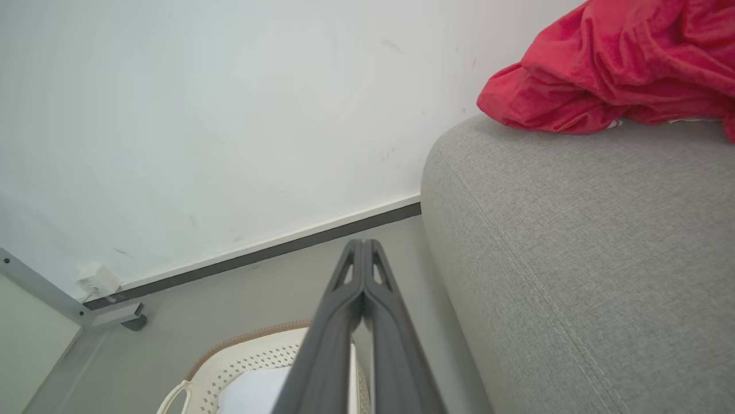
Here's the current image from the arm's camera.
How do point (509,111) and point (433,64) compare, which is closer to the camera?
Point (509,111)
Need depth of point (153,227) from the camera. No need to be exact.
781 mm
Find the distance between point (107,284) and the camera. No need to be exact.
849 mm
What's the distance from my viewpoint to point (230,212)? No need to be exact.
768 mm
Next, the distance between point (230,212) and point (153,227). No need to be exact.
234 mm
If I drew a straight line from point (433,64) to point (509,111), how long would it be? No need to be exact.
358 mm
